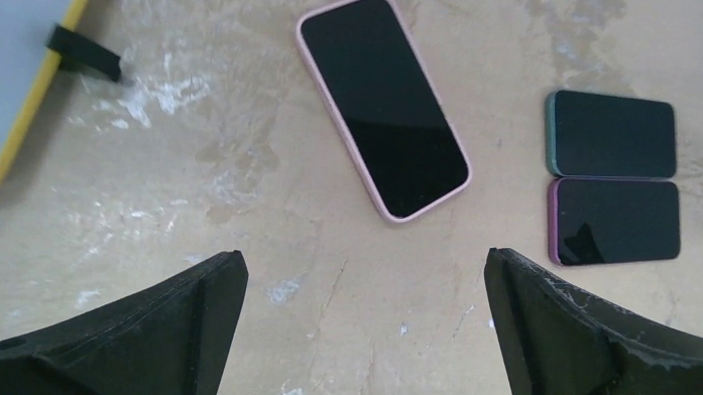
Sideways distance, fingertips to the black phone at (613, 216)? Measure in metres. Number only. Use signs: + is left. -0.195
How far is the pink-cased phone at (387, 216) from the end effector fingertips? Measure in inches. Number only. 5.4
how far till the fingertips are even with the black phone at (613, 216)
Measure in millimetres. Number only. 142
